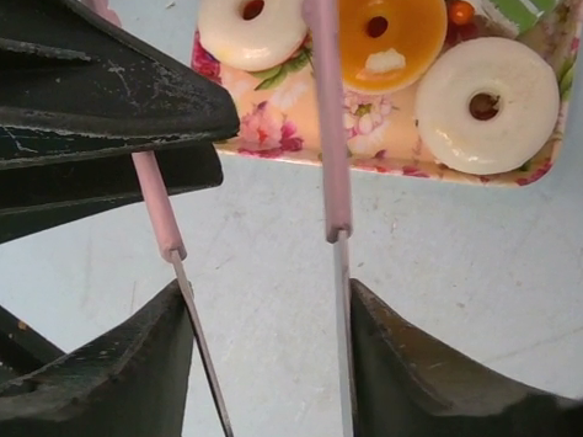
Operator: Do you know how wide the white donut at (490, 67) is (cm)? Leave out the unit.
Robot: 6.8
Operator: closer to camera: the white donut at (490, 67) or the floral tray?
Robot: white donut
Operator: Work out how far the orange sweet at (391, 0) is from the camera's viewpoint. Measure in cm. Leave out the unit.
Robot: 27.3
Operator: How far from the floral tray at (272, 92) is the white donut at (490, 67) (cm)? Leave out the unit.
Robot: 12.6
